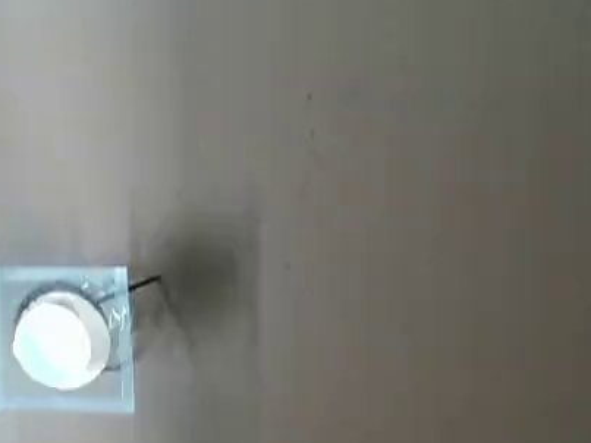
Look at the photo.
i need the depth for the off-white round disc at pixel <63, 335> 0.463 meters
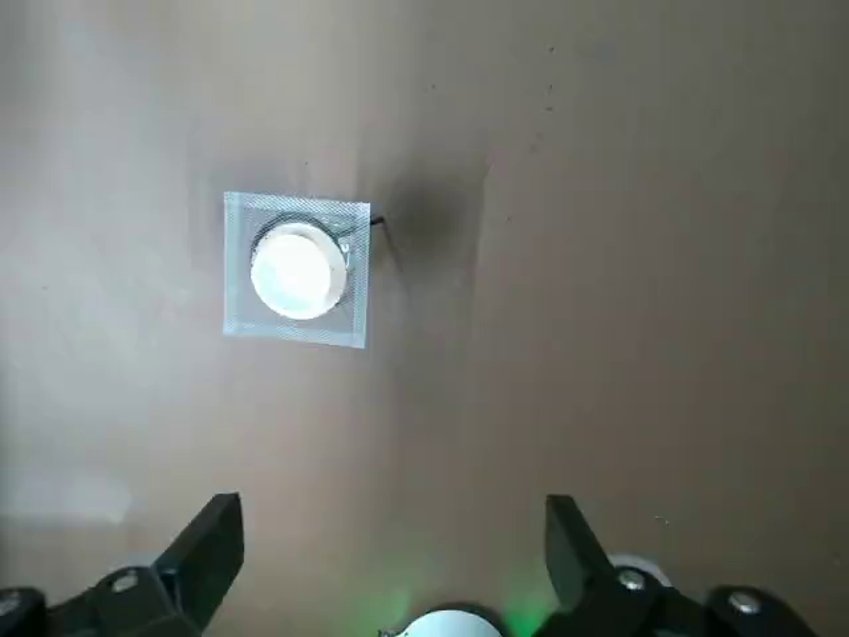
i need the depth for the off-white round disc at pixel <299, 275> 0.425 meters
